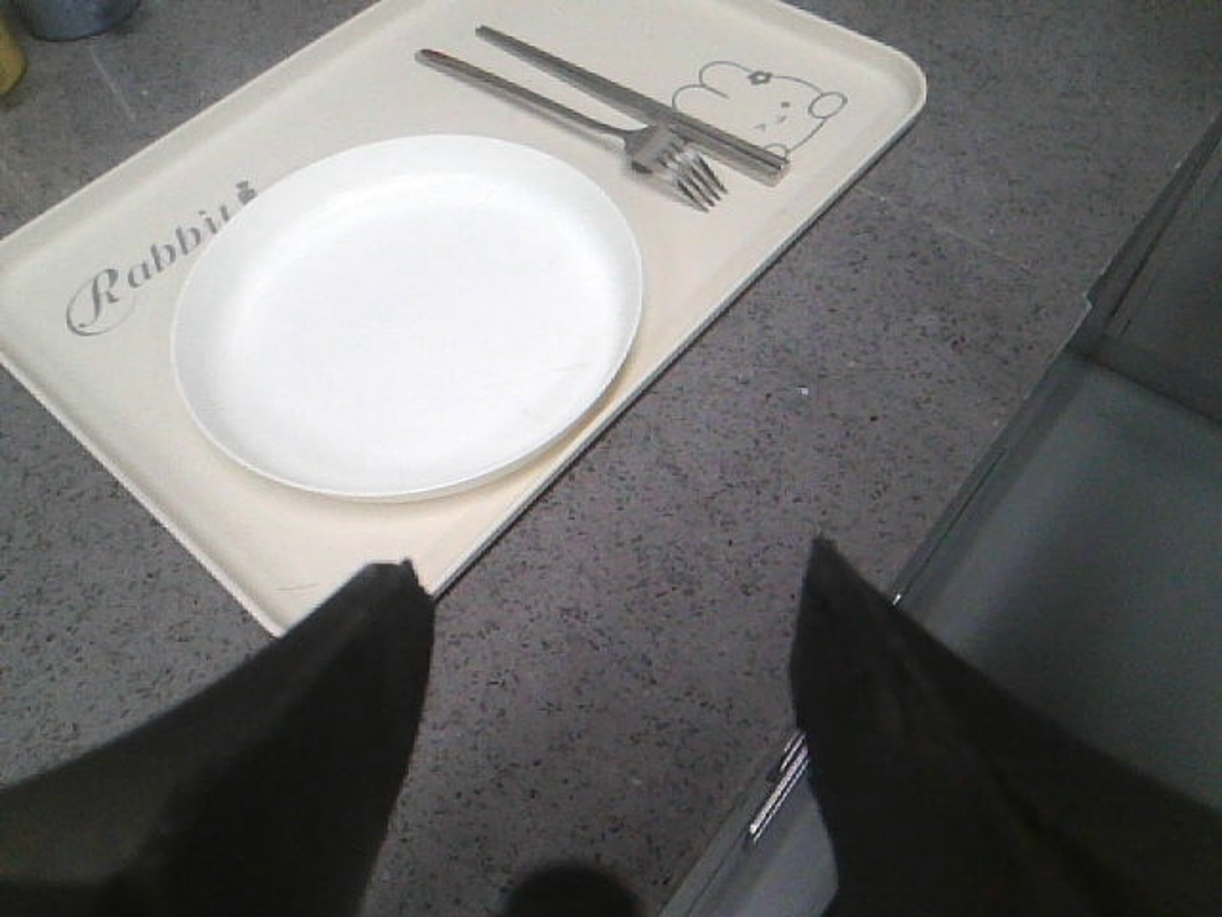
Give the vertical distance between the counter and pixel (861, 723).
approximately 195 mm
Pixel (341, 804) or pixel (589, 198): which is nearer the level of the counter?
pixel (589, 198)
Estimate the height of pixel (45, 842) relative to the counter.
approximately 231 mm
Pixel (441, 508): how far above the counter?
approximately 0 mm
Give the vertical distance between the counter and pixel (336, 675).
approximately 209 mm
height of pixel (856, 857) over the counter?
approximately 186 mm
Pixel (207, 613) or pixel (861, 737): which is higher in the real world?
pixel (861, 737)
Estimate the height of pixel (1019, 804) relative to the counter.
approximately 219 mm
